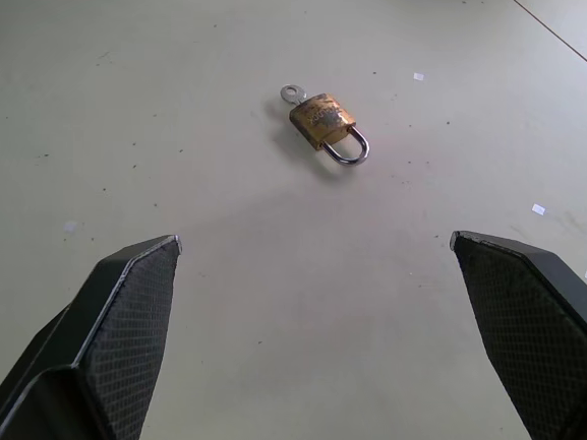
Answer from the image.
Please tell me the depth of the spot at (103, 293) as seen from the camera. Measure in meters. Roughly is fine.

~0.07 meters

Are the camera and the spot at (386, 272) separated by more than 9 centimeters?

Yes

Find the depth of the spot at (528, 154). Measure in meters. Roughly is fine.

~0.20 meters

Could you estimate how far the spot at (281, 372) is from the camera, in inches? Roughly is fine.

~6 inches

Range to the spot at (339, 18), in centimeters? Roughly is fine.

~24 centimeters

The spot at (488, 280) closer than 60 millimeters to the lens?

No

